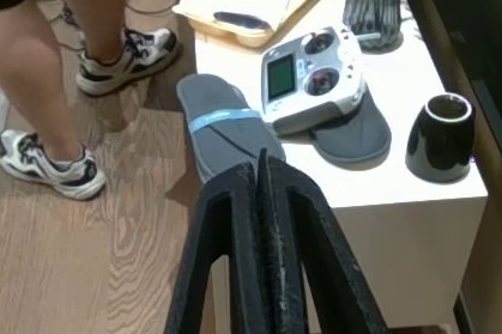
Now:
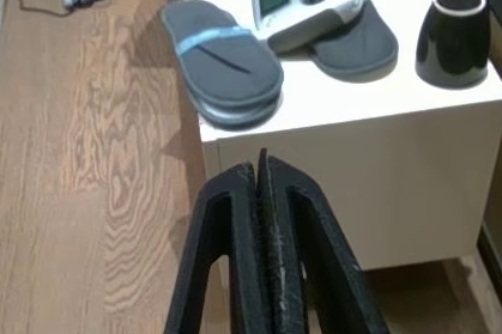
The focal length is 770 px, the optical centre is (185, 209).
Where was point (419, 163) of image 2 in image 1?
[403, 245]
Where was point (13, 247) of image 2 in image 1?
[22, 280]
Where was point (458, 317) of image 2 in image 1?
out of view
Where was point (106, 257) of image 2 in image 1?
[108, 297]
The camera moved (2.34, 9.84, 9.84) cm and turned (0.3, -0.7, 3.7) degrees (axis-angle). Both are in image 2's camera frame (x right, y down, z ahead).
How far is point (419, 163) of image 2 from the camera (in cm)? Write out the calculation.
Same point in image 1: (403, 245)
Lens distortion: small
Corrected for the turn = (403, 245) rotated by (-0.3, 0.7, -3.7) degrees = (415, 235)
Parallax in y = 235 − 163 = 72 px
Pixels from centre = 235 − 209 = 26 px
Depth = (focal length × move down − pixels from centre × move ahead) ÷ parallax = (770 × 9.84 − 26 × 9.84) ÷ 72 = (7576.8 − 255.84) ÷ 72 = 7320.96 ÷ 72 = 101.7 cm
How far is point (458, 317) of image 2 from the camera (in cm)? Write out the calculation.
Same point in image 1: out of view, so can't triangulate
Depth ≈ 118.9 cm
